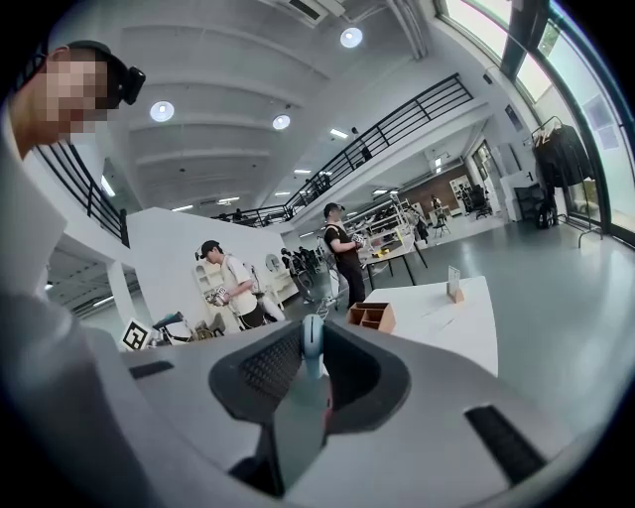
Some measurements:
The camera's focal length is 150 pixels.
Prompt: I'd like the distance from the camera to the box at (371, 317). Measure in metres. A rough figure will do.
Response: 0.63

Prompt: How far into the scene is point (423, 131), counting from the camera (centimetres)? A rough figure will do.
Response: 246

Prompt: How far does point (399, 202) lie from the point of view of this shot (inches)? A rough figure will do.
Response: 155

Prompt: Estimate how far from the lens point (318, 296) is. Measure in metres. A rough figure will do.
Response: 3.68

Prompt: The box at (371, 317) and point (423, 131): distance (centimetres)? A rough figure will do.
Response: 420

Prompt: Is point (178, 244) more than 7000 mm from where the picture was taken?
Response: no

